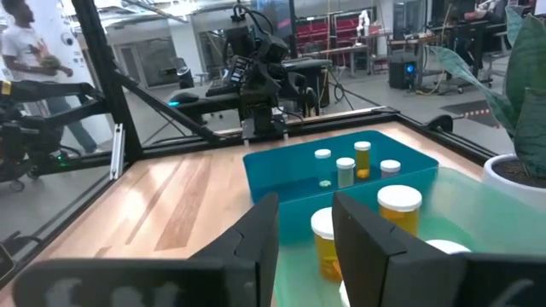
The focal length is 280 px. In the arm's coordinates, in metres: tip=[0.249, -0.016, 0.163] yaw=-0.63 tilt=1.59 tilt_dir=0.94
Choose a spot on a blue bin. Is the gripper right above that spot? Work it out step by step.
Blue bin: at (281, 167)
Going straight down, the gripper lands: below the picture
Error right in the picture ≈ -0.020 m
Error up in the picture ≈ 0.370 m
Picture right, in the arm's axes = (cos(yaw), sin(yaw)) = (cos(-0.63), sin(-0.63)) = (0.808, -0.589)
Picture up, in the arm's axes = (-sin(yaw), cos(yaw)) = (0.589, 0.808)
Move = error right · picture right + error up · picture up = -0.020 · (0.808, -0.589) + 0.370 · (0.589, 0.808) = (0.202, 0.311) m
New position = tip + move = (0.249, -0.016) + (0.202, 0.311) = (0.451, 0.295) m
Distance to move = √(0.202² + 0.311²) = 0.371 m
Lined up (within 0.02 m)? 0.371 ≥ 0.02, so no
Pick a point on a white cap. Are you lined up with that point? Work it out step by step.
White cap: at (398, 197)
Going straight down, the gripper lands: below the picture
Error right in the picture ≈ 0.110 m
Error up in the picture ≈ 0.172 m
Picture right, in the arm's axes = (cos(yaw), sin(yaw)) = (cos(-0.63), sin(-0.63)) = (0.808, -0.589)
Picture up, in the arm's axes = (-sin(yaw), cos(yaw)) = (0.589, 0.808)
Move = error right · picture right + error up · picture up = 0.110 · (0.808, -0.589) + 0.172 · (0.589, 0.808) = (0.190, 0.074) m
New position = tip + move = (0.249, -0.016) + (0.190, 0.074) = (0.439, 0.058) m
Distance to move = √(0.190² + 0.074²) = 0.204 m
Lined up (within 0.02 m)? 0.204 ≥ 0.02, so no
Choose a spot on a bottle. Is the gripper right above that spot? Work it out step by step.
Bottle: at (345, 162)
Going straight down, the gripper lands: below the picture
Error right in the picture ≈ 0.078 m
Error up in the picture ≈ 0.290 m
Picture right, in the arm's axes = (cos(yaw), sin(yaw)) = (cos(-0.63), sin(-0.63)) = (0.808, -0.589)
Picture up, in the arm's axes = (-sin(yaw), cos(yaw)) = (0.589, 0.808)
Move = error right · picture right + error up · picture up = 0.078 · (0.808, -0.589) + 0.290 · (0.589, 0.808) = (0.234, 0.188) m
New position = tip + move = (0.249, -0.016) + (0.234, 0.188) = (0.483, 0.172) m
Distance to move = √(0.234² + 0.188²) = 0.300 m
Lined up (within 0.02 m)? 0.300 ≥ 0.02, so no
